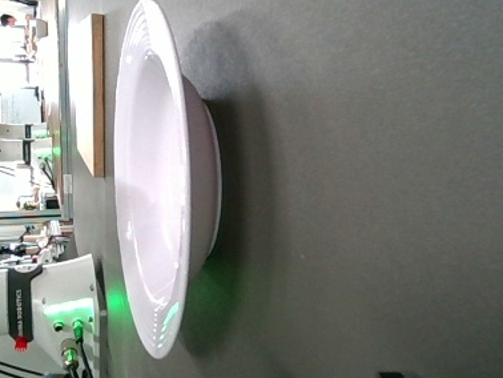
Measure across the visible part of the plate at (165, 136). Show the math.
Real size ≈ 16.8 cm
Opposite edges: (167, 20), (167, 353)
Apparent size = 353 − 20 = 333 px
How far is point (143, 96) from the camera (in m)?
0.366
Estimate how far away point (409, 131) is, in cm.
14.6
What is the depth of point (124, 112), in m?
0.391
